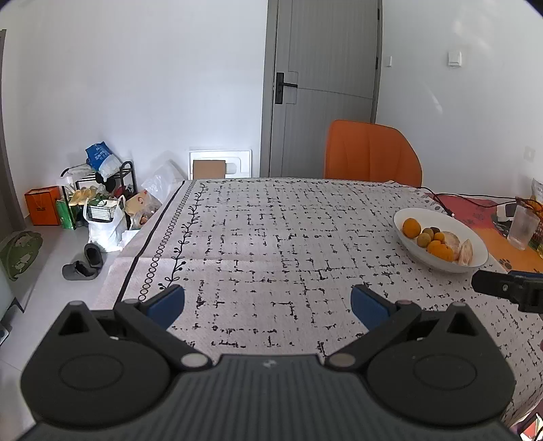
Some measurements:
1. Of the surface at (263, 180) and the surface at (274, 154), which sits deeper in the scene?
I'd go with the surface at (274, 154).
2. Give me the depth of the surface at (464, 278).
0.33 metres.
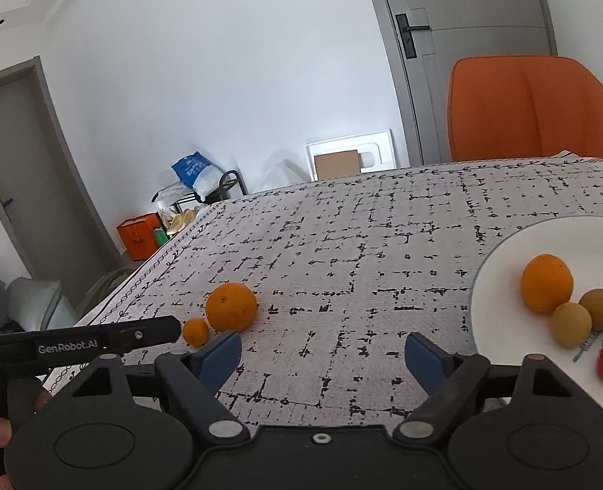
3. Of the surface at (339, 231) and the surface at (190, 132), which sits deeper in the scene?
I'd go with the surface at (190, 132).
4. Give me the depth of the surface at (122, 258).
2.52 metres.
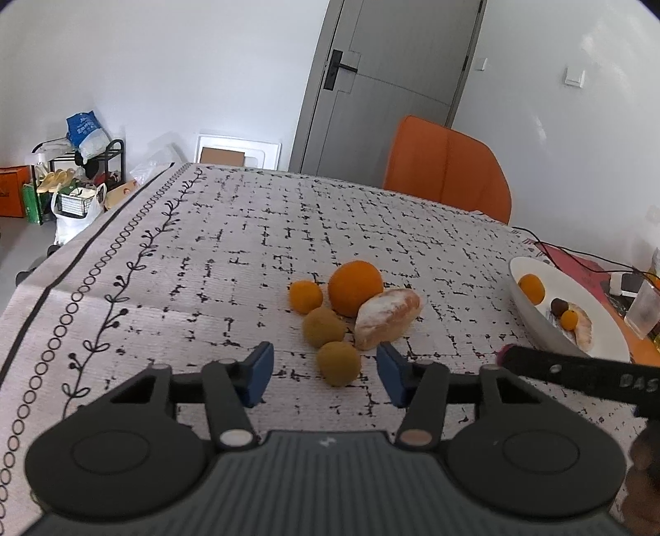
5. Of the surface at (153, 304) and the surface at (144, 260), which sits deeper in the scene?
I'd go with the surface at (144, 260).
6. Give me the depth of the surface at (246, 278).
0.24 metres.
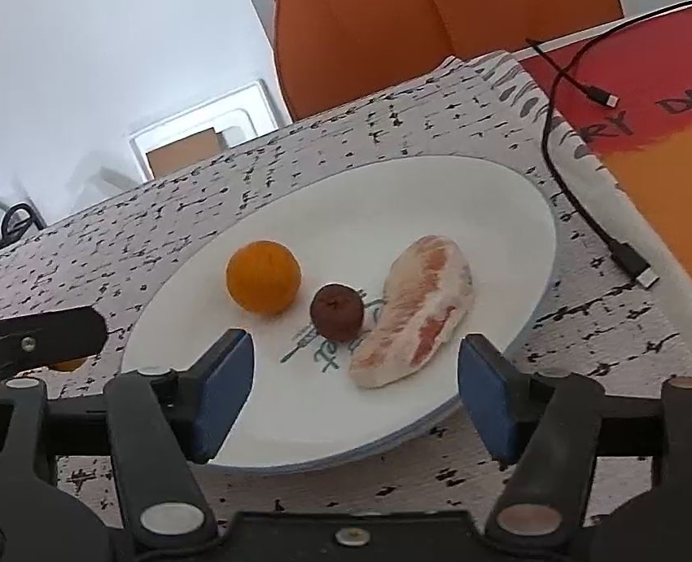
7. Of the surface at (238, 129) and the surface at (11, 419), which sits deeper in the scene?
I'd go with the surface at (238, 129).
8. Give me the depth of the surface at (134, 404).
0.09 metres.
